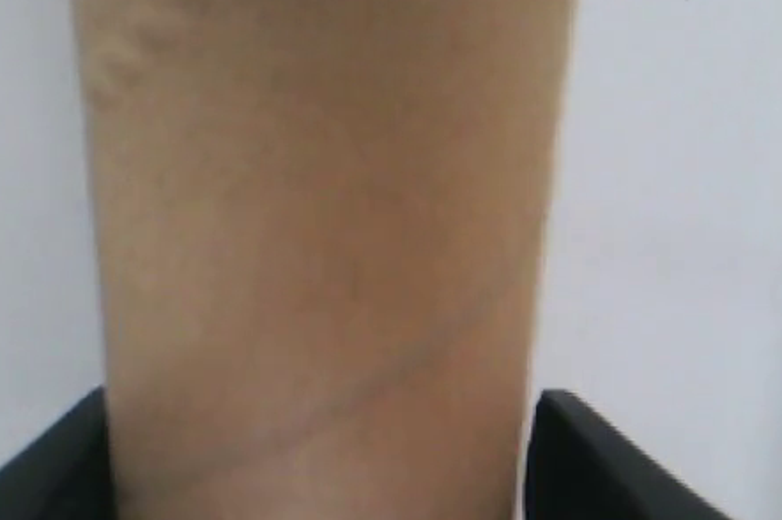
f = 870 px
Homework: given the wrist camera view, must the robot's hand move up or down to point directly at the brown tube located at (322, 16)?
up
